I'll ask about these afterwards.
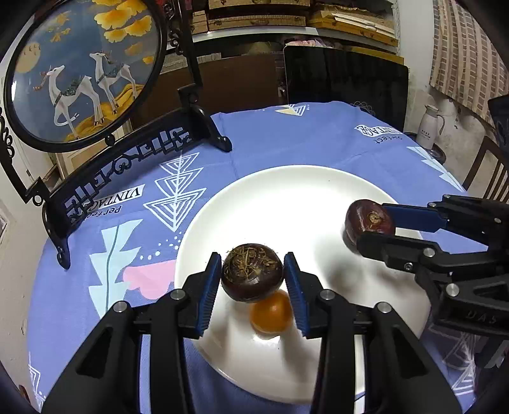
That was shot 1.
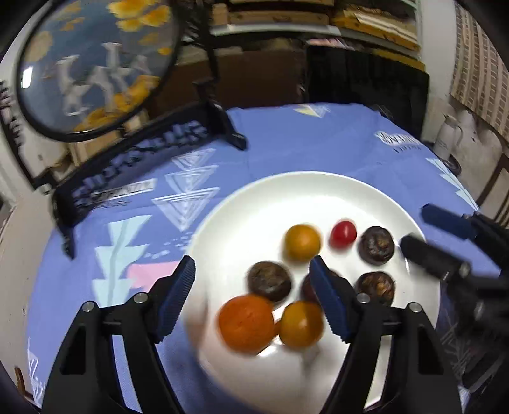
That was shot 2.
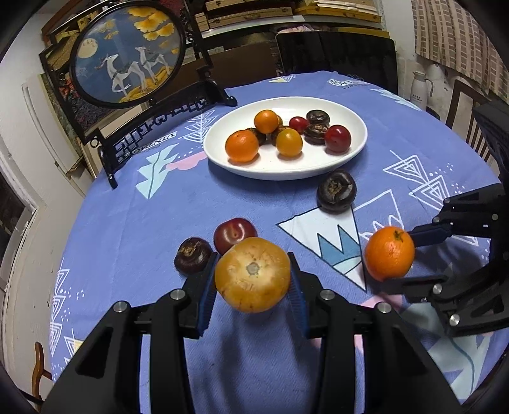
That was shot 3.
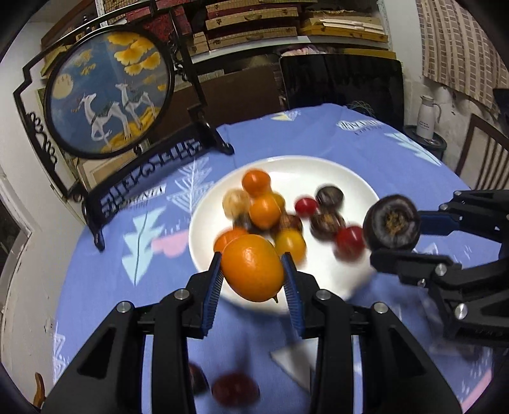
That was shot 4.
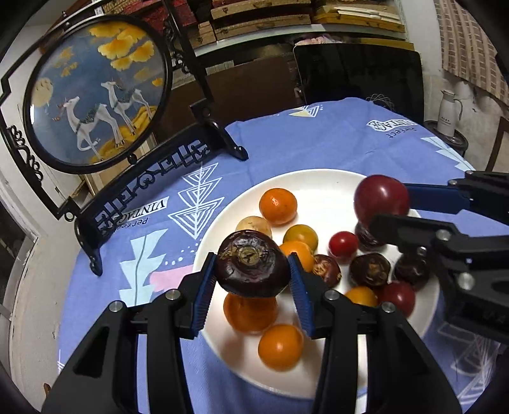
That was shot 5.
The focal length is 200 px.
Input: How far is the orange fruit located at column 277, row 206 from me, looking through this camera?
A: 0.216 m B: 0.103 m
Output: A
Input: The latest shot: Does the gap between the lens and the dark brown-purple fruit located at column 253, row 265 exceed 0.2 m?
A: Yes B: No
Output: B
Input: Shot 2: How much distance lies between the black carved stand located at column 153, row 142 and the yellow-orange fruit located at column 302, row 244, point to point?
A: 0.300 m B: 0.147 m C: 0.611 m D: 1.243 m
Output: A
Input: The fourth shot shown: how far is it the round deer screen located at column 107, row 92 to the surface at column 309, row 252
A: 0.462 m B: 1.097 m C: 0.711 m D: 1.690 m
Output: A
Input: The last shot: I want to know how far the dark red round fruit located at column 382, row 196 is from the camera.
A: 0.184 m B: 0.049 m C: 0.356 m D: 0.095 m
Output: D
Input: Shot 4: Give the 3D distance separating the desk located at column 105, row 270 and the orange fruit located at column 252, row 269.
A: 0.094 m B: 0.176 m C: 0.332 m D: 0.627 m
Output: C
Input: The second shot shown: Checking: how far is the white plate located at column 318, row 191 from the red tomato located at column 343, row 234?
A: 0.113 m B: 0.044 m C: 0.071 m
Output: C
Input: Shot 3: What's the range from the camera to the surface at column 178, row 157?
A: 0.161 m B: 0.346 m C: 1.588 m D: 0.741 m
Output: B
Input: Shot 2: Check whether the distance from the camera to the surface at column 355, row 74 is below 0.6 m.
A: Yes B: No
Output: B
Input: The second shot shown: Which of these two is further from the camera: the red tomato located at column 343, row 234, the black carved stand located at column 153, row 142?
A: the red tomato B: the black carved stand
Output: B
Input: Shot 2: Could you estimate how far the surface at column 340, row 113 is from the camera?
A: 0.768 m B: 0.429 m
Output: B
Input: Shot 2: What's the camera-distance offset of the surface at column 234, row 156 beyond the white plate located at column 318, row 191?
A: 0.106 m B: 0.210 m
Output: A
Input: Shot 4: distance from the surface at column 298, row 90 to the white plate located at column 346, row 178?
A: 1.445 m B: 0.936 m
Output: B
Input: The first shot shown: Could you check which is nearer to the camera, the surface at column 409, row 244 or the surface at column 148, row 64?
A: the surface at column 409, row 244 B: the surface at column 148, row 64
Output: A
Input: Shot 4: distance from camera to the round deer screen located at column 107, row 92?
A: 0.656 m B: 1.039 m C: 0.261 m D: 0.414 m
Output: C
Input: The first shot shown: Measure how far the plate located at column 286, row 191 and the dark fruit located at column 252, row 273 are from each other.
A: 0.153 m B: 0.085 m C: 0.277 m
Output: A
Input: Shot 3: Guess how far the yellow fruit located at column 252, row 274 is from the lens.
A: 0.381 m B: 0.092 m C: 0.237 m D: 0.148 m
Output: B
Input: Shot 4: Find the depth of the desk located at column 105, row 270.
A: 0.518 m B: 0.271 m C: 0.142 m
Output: B
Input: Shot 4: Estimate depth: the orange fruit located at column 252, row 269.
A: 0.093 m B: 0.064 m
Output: A
